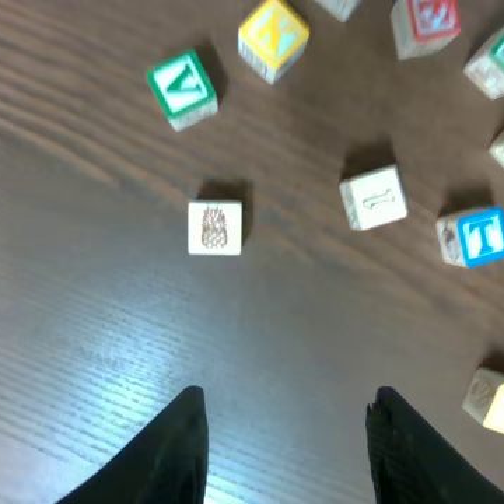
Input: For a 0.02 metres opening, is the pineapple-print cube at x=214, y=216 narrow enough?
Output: No
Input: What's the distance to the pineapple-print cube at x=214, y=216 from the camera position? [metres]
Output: 0.259 metres
